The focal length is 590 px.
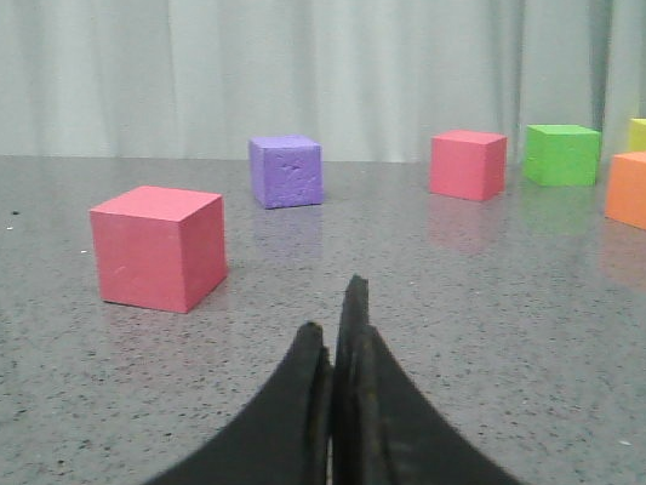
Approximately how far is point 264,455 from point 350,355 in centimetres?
3.9

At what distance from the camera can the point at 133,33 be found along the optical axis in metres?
0.748

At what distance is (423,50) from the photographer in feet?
2.412

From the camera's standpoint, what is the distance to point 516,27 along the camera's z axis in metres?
0.729

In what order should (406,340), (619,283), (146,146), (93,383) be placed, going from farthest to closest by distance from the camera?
(146,146) → (619,283) → (406,340) → (93,383)

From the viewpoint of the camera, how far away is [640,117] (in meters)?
0.759

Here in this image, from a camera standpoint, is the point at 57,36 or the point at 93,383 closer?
the point at 93,383

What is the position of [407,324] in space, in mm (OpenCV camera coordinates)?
(51, 49, 358)

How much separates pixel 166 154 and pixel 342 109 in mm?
240

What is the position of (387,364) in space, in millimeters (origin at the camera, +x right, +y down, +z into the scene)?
(11, 21, 101)

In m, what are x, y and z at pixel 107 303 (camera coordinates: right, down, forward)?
(-0.137, 0.039, 0.386)

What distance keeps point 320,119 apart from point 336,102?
3.0 centimetres

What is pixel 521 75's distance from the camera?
2.409 ft

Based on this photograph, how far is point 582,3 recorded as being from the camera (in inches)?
27.87

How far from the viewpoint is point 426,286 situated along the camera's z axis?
408 mm

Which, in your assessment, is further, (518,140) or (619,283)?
(518,140)

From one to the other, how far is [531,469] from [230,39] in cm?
64.1

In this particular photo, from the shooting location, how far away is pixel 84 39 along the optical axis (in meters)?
0.755

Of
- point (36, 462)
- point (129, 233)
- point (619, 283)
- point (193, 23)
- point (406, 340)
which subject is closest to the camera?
point (36, 462)

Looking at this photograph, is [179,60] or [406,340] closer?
[406,340]

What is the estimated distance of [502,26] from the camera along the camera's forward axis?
728 mm

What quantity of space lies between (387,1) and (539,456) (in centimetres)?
60.8

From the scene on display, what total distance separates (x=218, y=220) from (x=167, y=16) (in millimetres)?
444
